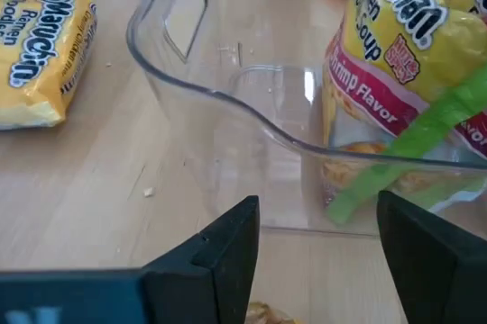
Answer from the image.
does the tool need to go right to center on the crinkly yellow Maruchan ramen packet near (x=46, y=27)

No.

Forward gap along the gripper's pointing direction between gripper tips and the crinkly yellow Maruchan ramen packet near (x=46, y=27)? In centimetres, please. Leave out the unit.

11.2

